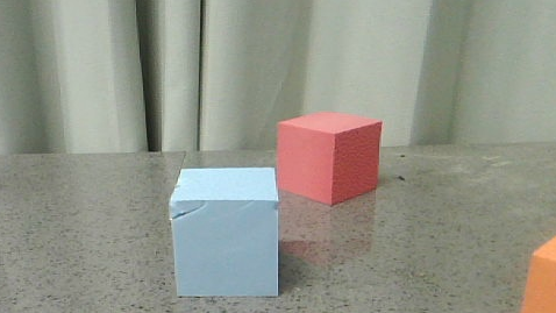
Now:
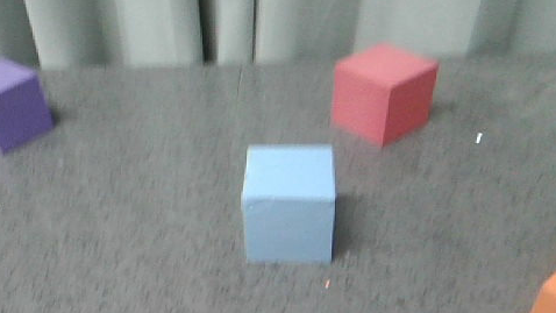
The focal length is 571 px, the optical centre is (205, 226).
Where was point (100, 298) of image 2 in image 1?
out of view
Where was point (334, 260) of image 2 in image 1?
[281, 294]
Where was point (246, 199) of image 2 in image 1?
[174, 204]
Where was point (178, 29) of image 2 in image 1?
[121, 116]
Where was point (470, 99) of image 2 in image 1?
[418, 173]
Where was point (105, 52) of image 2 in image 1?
[47, 147]
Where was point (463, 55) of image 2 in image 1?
[406, 146]
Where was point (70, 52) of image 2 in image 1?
[7, 140]
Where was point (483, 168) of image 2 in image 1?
[441, 219]
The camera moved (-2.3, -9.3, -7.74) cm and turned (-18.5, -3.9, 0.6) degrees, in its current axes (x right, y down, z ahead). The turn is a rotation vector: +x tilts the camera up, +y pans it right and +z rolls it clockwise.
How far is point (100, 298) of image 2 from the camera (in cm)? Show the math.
Match in image 1: out of view, so can't triangulate
Estimated depth ≈ 39.7 cm
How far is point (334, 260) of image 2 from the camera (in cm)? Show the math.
Match in image 1: (281, 294)
Lens distortion: small
With the camera's turn undone = (281, 294) rotated by (18.5, 3.9, -0.6) degrees = (322, 106)
Disparity in y = 106 - 260 = -154 px
Pixels from centre = 106 - 226 = -120 px
Depth = (focal length * move down - pixels from centre * move ahead) / disparity = (571 * (-9.3) - (-120) * (-7.74)) / (-154) = (-5310.3 - 928.8) / (-154) = -6239.1 / (-154) = 40.5 cm
